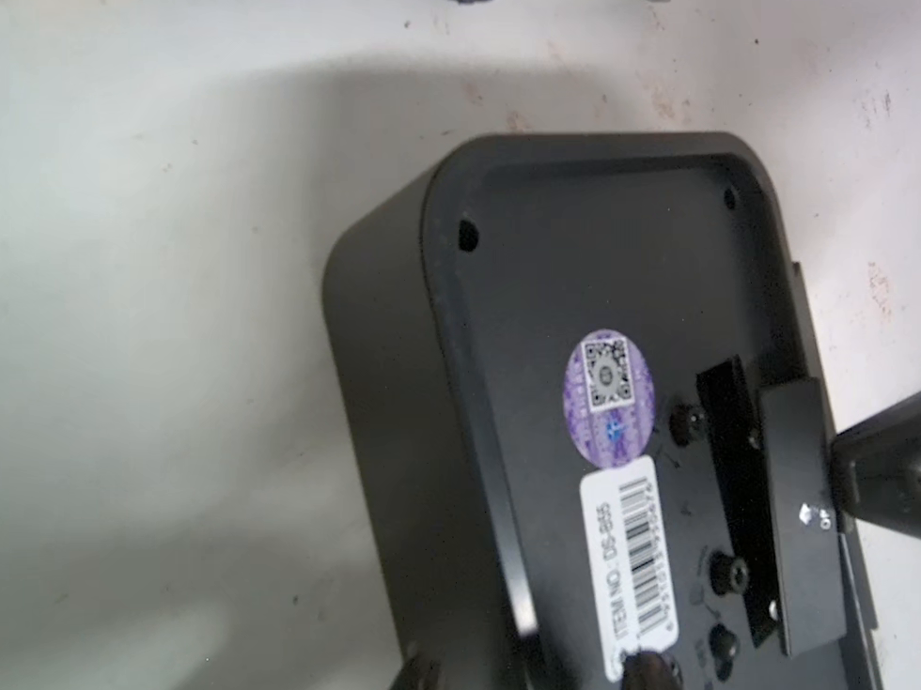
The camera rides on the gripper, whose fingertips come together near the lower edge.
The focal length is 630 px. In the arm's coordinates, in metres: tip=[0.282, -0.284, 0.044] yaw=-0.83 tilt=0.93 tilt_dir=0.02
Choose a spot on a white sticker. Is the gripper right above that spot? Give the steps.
White sticker: at (628, 556)
Spot straight below the gripper: (540, 680)
Gap right in the picture ≈ 0.021 m
Gap up in the picture ≈ 0.015 m
Picture right, in the arm's axes = (cos(yaw), sin(yaw)) = (cos(-0.83), sin(-0.83)) = (0.675, -0.738)
Picture up, in the arm's axes = (-sin(yaw), cos(yaw)) = (0.738, 0.675)
Move = gap right · picture right + gap up · picture up = 0.021 · (0.675, -0.738) + 0.015 · (0.738, 0.675) = (0.025, -0.005) m
Target = tip + move = (0.282, -0.284) + (0.025, -0.005) = (0.307, -0.289) m
Distance to move = √(0.025² + (-0.005)²) = 0.025 m
Lined up (within 0.02 m)? 0.025 ≥ 0.02, so no
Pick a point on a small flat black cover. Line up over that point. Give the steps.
Small flat black cover: at (798, 531)
Spot straight below the gripper: (540, 680)
Gap right in the picture ≈ 0.066 m
Gap up in the picture ≈ 0.016 m
Picture right, in the arm's axes = (cos(yaw), sin(yaw)) = (cos(-0.83), sin(-0.83)) = (0.675, -0.738)
Picture up, in the arm's axes = (-sin(yaw), cos(yaw)) = (0.738, 0.675)
Move = gap right · picture right + gap up · picture up = 0.066 · (0.675, -0.738) + 0.016 · (0.738, 0.675) = (0.056, -0.038) m
Target = tip + move = (0.282, -0.284) + (0.056, -0.038) = (0.338, -0.322) m
Distance to move = √(0.056² + (-0.038)²) = 0.068 m
Already lined up (within 0.02 m)? 0.068 ≥ 0.02, so no
